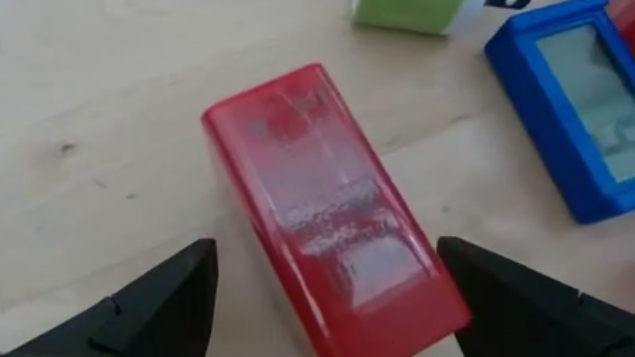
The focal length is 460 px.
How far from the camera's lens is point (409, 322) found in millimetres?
78

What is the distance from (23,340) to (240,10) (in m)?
0.111

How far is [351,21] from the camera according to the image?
0.147 m

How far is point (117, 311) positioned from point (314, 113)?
0.050 metres

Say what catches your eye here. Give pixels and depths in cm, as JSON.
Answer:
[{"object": "grey screen", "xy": [596, 100], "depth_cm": 13.6}]

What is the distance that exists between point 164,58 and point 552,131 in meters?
0.115

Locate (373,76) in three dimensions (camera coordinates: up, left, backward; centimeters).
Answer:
(3.2, -1.7, -14.2)

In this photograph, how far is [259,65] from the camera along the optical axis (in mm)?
138

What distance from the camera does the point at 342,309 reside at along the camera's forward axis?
0.253 ft

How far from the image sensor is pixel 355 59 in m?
0.143

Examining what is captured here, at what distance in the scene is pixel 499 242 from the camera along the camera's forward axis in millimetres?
132

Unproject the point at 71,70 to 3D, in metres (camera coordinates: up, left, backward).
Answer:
(0.032, 0.073, -0.129)

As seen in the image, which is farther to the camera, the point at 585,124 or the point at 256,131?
the point at 585,124

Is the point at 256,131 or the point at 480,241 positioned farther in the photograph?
the point at 480,241

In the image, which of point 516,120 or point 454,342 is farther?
point 516,120

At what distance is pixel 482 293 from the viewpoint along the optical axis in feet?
0.290

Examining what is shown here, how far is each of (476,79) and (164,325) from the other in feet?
0.391

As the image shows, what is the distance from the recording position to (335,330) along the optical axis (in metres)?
0.077
